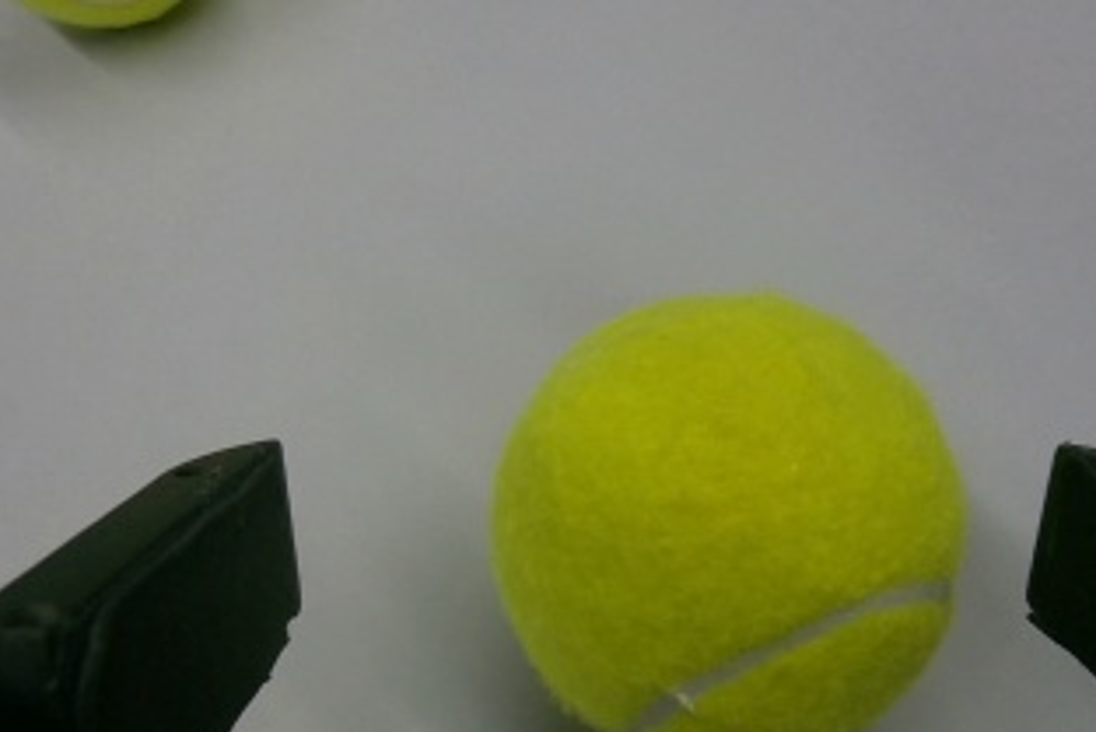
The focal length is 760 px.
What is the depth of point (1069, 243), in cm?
17.8
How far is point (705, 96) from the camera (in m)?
0.199
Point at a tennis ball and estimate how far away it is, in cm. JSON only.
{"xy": [730, 513], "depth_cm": 8.2}
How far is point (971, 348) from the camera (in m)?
0.165
